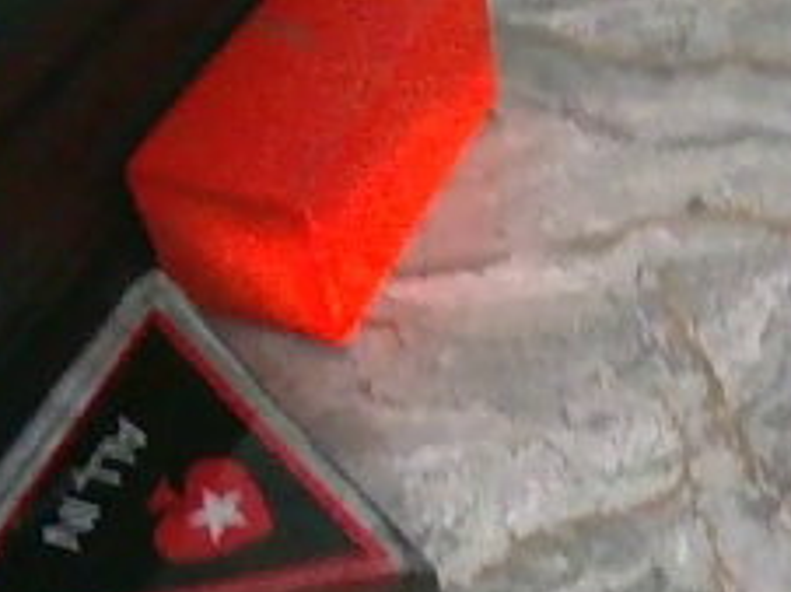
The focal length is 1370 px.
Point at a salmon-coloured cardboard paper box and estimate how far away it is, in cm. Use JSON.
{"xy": [299, 162], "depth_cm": 18.8}
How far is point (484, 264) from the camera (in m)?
0.21
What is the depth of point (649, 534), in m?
0.18
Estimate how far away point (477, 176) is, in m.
0.23
